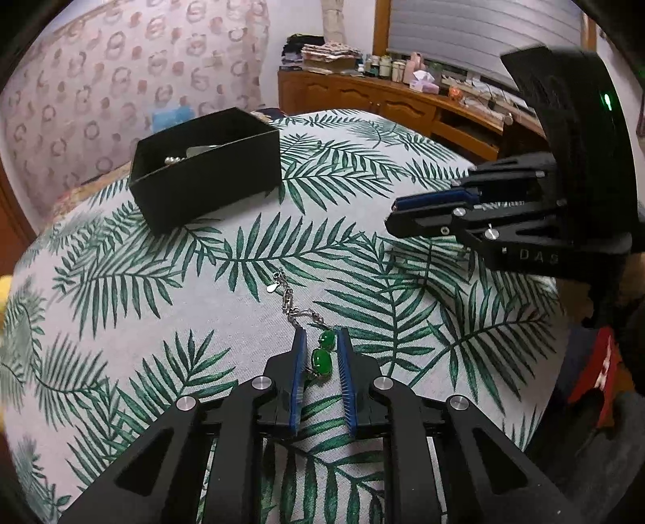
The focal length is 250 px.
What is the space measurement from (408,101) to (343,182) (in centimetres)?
122.5

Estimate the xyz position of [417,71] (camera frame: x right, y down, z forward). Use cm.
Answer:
(56.2, -120.4, 101.7)

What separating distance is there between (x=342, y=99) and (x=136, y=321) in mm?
1710

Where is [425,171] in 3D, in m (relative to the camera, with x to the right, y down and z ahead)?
(0.123, -0.121, 0.258)

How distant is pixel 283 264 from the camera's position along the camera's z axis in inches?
6.45

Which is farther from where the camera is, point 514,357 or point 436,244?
point 436,244

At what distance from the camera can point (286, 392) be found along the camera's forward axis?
78 mm

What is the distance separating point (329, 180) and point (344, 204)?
40 mm

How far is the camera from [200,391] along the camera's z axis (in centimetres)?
10.9

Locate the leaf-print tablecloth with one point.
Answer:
(202, 282)

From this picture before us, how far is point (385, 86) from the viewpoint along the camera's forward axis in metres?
1.06

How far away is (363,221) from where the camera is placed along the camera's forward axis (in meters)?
0.19

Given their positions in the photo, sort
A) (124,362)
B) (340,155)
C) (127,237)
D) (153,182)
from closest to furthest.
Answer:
1. (124,362)
2. (153,182)
3. (127,237)
4. (340,155)

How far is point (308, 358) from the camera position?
0.12 metres

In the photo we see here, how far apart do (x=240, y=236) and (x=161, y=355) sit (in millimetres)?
103

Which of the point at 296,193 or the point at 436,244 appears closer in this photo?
the point at 436,244

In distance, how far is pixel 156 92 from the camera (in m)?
1.17

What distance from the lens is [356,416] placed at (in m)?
0.07

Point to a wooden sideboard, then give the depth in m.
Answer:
[403, 105], 1.054 m
